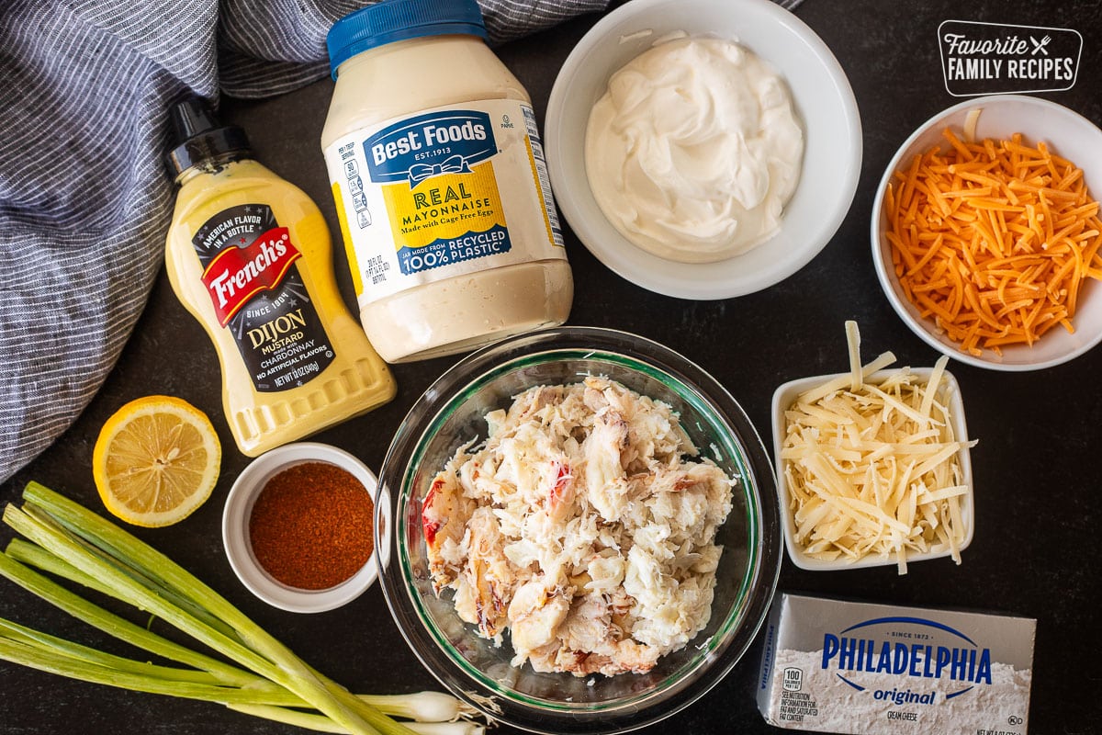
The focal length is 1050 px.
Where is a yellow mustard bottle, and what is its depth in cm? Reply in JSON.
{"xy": [264, 288], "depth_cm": 47.4}
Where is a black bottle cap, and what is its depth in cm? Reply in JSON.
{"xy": [200, 136], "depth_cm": 47.2}
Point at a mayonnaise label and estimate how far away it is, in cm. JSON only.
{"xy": [442, 197], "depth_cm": 42.8}
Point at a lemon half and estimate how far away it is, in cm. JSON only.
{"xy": [155, 460], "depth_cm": 49.1}
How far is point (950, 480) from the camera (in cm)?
46.2
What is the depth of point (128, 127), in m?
0.499
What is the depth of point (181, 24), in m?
0.469
